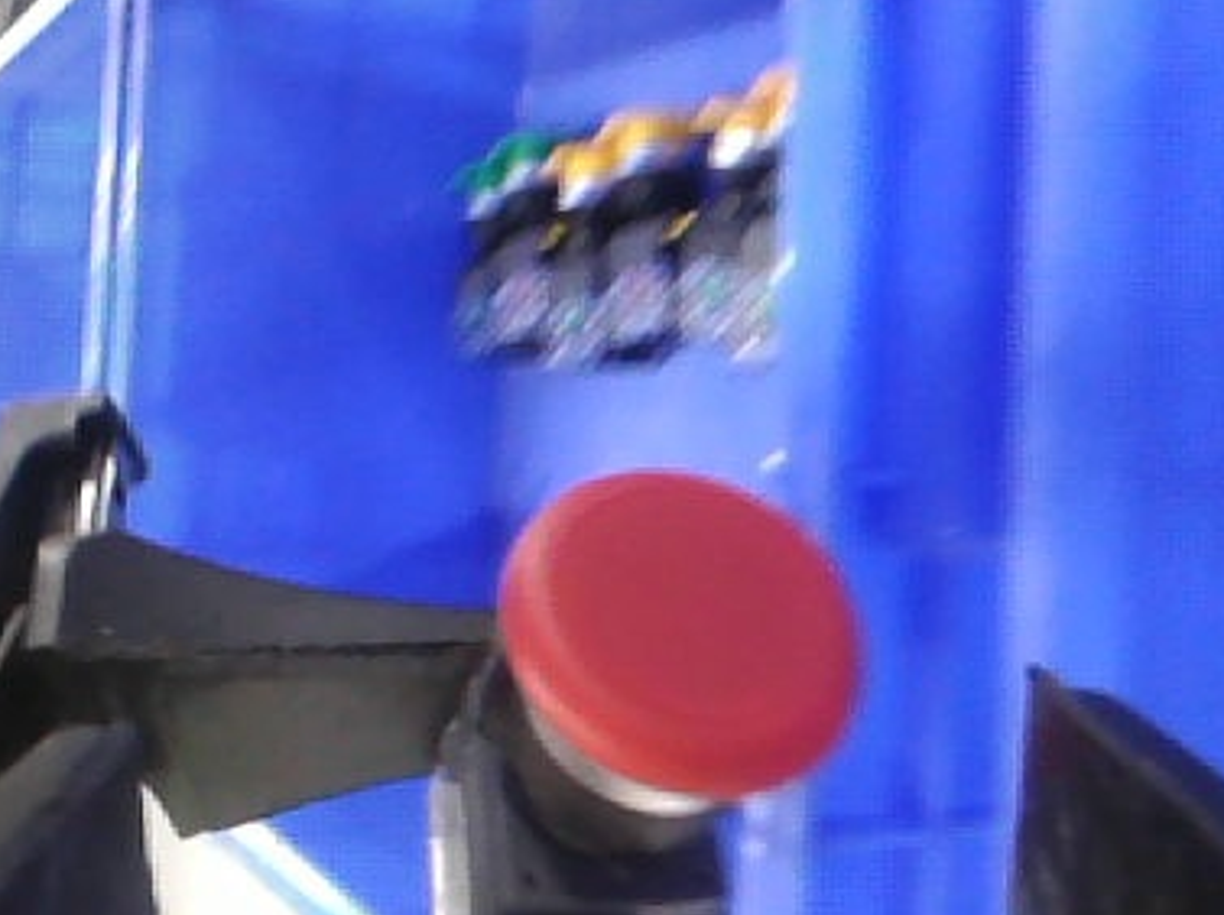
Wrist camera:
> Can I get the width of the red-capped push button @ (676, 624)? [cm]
3.3 centimeters
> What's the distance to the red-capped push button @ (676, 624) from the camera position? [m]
0.143 meters
